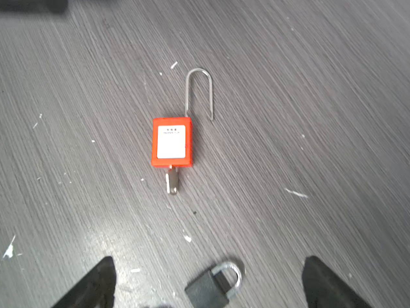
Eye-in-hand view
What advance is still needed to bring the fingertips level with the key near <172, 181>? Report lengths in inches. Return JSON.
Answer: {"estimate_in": 4.9}
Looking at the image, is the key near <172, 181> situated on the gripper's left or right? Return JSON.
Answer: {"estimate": "left"}
